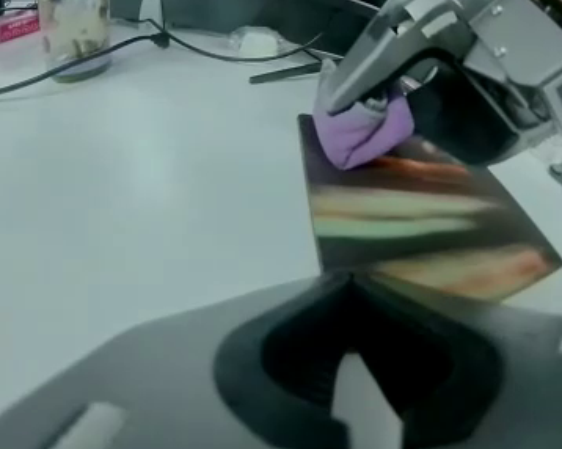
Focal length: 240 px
(1) how far between the cloth at [363, 134] and the point at [462, 146]
(in centimetres)
Solution: ~6.8 centimetres
(2) How do the point at [462, 146] and the point at [374, 192] compare, which is closer to the camera?
Solution: the point at [462, 146]
(3) I'd like to know the distance between the point at [462, 217] and the point at [374, 192]. (in centimetres)
Solution: ~8.0 centimetres
(4) What depth would a depth sensor at the camera report for the cloth at [363, 134] in centimetres?
Solution: ~14.4 centimetres
